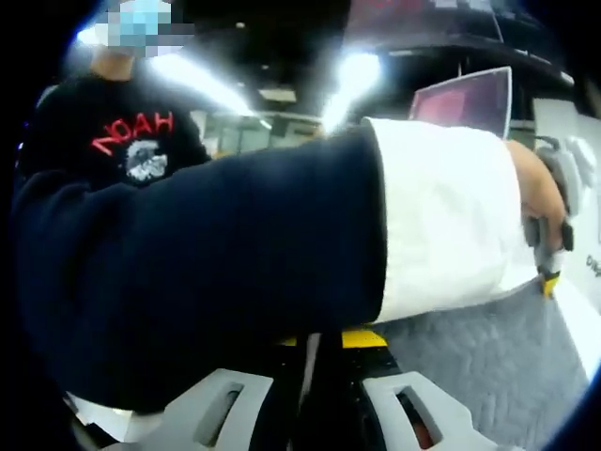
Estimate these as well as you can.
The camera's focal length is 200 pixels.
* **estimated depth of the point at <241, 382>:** 5.4 centimeters
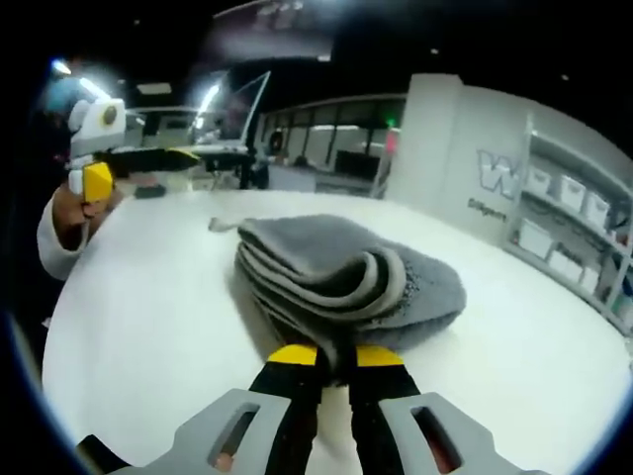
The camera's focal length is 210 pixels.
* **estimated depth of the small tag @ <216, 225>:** 33.0 centimeters
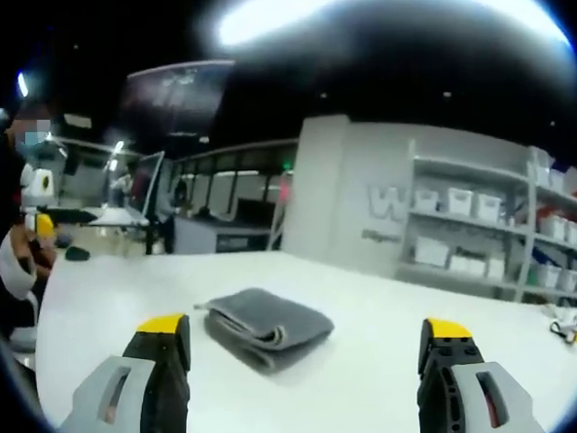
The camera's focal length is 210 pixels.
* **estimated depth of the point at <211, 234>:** 234.7 centimeters
